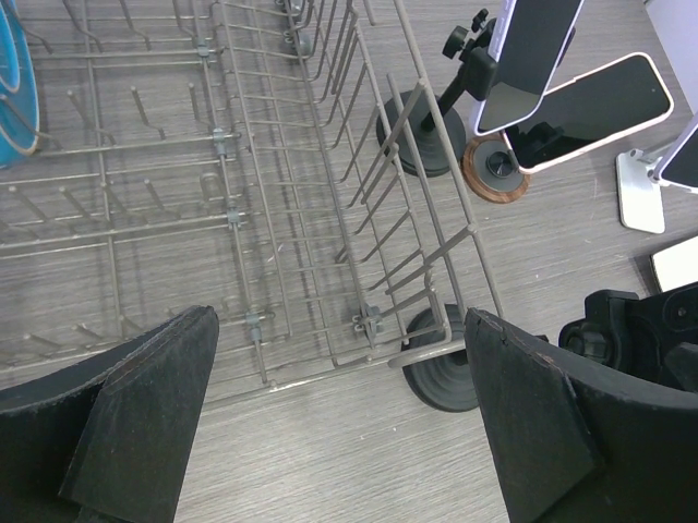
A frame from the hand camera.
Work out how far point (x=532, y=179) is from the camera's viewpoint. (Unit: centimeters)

54.6 cm.

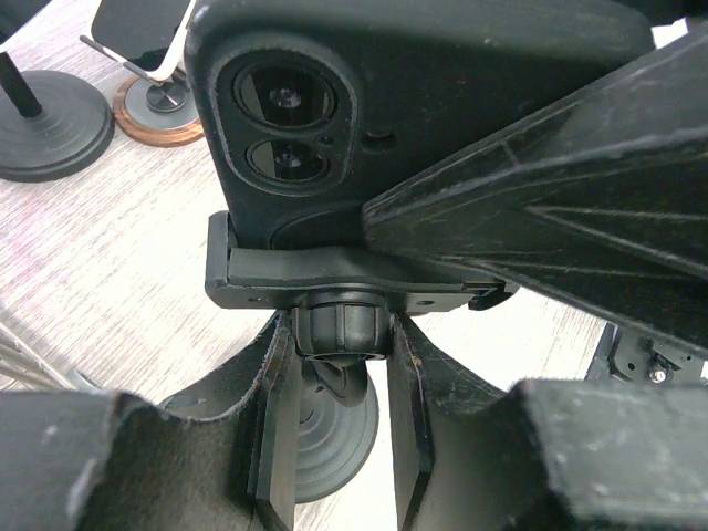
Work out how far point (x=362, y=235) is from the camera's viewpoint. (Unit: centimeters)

10.7 cm.

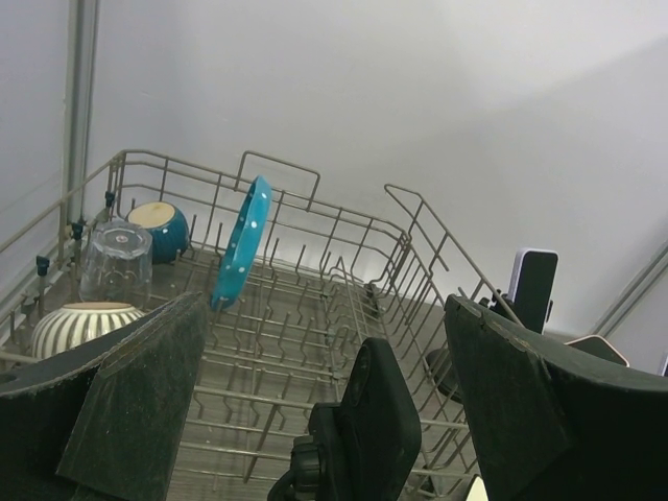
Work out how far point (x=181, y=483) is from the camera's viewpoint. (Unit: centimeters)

39.8 cm.

